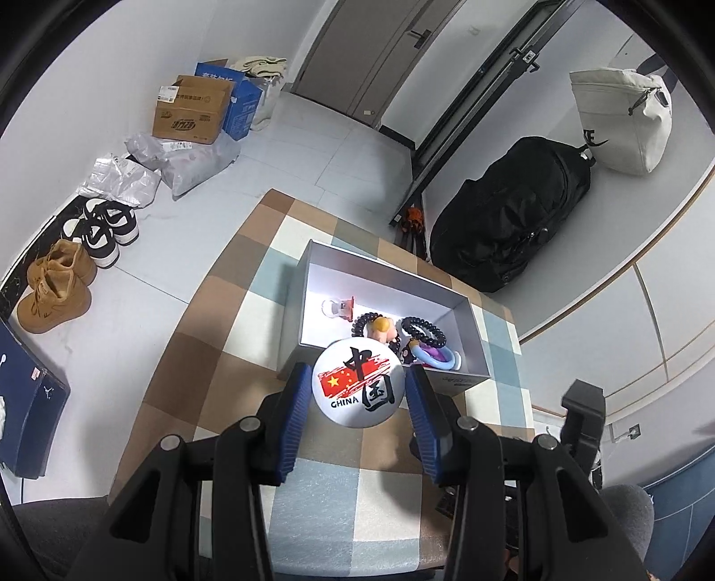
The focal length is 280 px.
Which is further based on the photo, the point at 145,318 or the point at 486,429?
the point at 145,318

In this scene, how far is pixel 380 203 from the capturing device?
51.56 inches

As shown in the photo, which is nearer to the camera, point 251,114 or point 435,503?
point 435,503

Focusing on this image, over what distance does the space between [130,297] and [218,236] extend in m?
0.334

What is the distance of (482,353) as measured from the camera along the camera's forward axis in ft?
0.798

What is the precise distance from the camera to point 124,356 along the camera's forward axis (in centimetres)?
45.5

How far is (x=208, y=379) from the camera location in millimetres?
175

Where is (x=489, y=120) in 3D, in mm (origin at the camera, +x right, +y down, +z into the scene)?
(613, -850, 949)

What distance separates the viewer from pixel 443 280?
1.288 ft

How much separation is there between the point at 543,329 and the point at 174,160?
1146mm

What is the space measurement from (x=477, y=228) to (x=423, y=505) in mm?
533

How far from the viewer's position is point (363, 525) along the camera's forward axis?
16.1 centimetres

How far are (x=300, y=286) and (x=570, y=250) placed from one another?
558 millimetres

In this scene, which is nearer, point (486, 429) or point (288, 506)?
point (486, 429)

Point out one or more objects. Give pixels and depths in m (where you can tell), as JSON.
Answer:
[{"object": "black backpack", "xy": [514, 219], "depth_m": 0.470}, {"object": "red-and-white charm", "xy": [359, 383], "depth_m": 0.115}, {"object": "grey box", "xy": [384, 268], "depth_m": 0.245}, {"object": "blue-purple ring", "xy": [436, 358]}]

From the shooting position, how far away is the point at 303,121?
5.018 feet

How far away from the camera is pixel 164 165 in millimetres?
672

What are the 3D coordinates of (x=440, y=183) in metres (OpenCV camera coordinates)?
(0.419, -0.603, 1.237)
